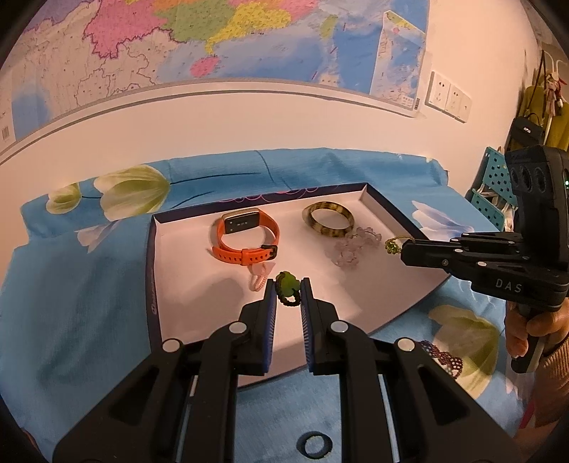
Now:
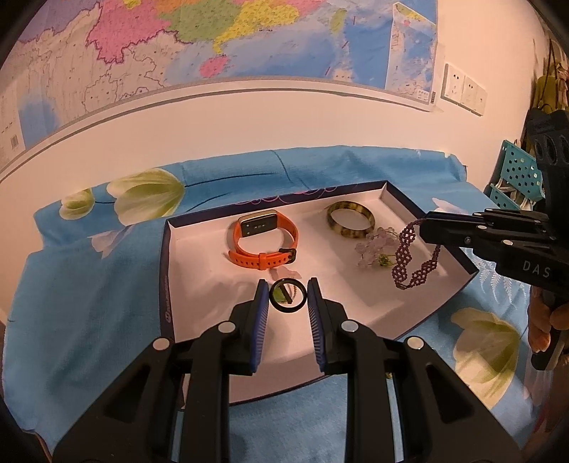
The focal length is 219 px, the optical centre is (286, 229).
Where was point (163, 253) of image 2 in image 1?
[148, 248]
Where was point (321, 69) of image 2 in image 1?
[308, 73]
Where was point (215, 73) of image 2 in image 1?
[205, 73]
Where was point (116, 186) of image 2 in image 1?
[103, 182]
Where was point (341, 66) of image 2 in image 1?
[328, 71]
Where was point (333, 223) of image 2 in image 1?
[314, 222]
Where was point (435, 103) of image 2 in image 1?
[419, 109]
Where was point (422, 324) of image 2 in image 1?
[399, 319]
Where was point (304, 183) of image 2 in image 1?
[286, 183]
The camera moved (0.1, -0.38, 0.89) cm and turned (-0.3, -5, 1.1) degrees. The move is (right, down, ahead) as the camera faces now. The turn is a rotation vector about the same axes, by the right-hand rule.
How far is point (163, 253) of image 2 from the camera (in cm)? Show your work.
In image 1: (148, 248)
Lens distortion: too large to triangulate
Estimated depth ≈ 17.8 cm
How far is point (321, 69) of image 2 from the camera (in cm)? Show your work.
In image 1: (308, 73)
Lens distortion: too large to triangulate
Estimated depth ≈ 25.3 cm
